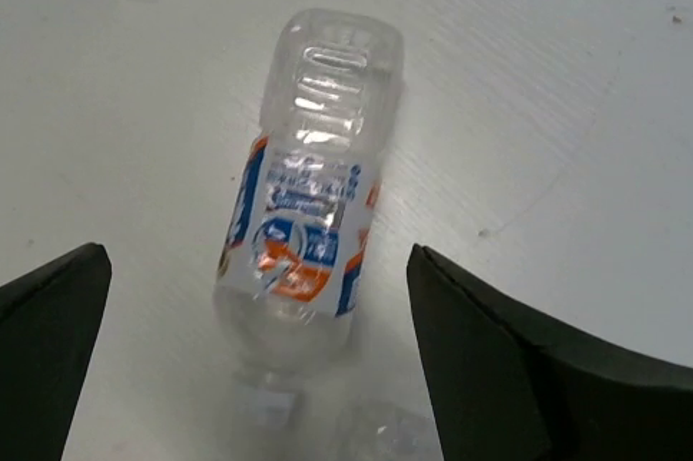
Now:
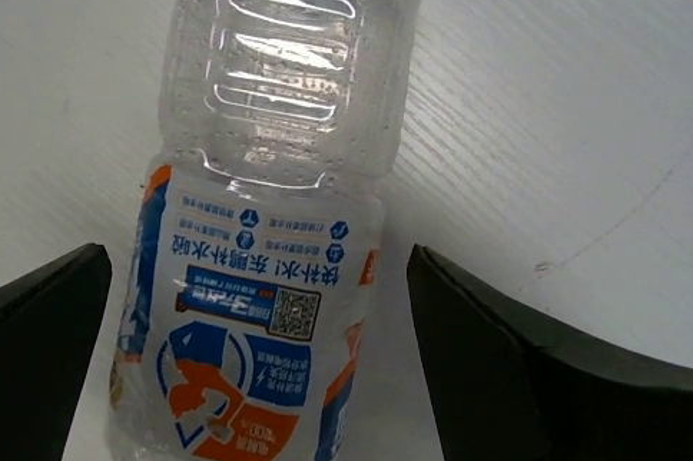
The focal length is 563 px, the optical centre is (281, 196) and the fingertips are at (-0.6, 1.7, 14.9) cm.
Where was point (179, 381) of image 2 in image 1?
[265, 252]
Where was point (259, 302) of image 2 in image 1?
[312, 207]
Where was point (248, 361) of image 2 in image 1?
[304, 239]
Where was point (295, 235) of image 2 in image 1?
[332, 171]
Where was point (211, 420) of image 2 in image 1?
[281, 273]
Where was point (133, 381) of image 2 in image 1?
[236, 258]
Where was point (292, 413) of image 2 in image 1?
[327, 270]
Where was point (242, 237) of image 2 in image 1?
[304, 171]
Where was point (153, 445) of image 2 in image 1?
[244, 294]
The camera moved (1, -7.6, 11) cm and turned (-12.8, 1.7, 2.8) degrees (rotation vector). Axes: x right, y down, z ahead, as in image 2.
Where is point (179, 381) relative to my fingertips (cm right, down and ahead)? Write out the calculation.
Same point in image 1: (265, 252)
Lens distortion: small
Corrected for the turn = (265, 252) rotated by (12.8, -1.7, -2.8) degrees = (248, 127)
Shift in y = 127 - 381 = -254 px
Pixels from centre = 127 - 196 = -69 px
Depth = (focal length * move down - pixels from centre * move ahead) / shift = (563 * (-7.6) - (-69) * 11) / (-254) = (-4278.8 - (-759)) / (-254) = -3519.8 / (-254) = 13.9 cm
Right of the camera = (x - centre x) * depth / focal length = (179 - 281) * 13.9 / 563 = -2.5 cm
Down from the camera = (y - centre y) * depth / focal length = (381 - 196) * 13.9 / 563 = 4.6 cm
From the fingertips = (right, down, depth) - fingertips = (-2.5, 4.6, 13.9) - (-0.6, 1.7, 14.9) = (-1.9, 2.9, -1.0) cm
Between the fingers? maybe
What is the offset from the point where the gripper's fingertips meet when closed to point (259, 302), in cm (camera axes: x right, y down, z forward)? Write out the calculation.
Same point in image 1: (312, 207)
Lens distortion: small
Corrected for the turn = (312, 207) rotated by (12.8, -1.7, -2.8) degrees = (293, 79)
Shift in y = 79 - 302 = -223 px
Pixels from centre = 79 - 196 = -117 px
Depth = (focal length * move down - pixels from centre * move ahead) / shift = (563 * (-7.6) - (-117) * 11) / (-223) = (-4278.8 - (-1287)) / (-223) = -2991.8 / (-223) = 13.4 cm
Right of the camera = (x - centre x) * depth / focal length = (259 - 281) * 13.4 / 563 = -0.5 cm
Down from the camera = (y - centre y) * depth / focal length = (302 - 196) * 13.4 / 563 = 2.5 cm
From the fingertips = (right, down, depth) - fingertips = (-0.5, 2.5, 13.4) - (-0.6, 1.7, 14.9) = (0.1, 0.8, -1.5) cm
Between the fingers? yes
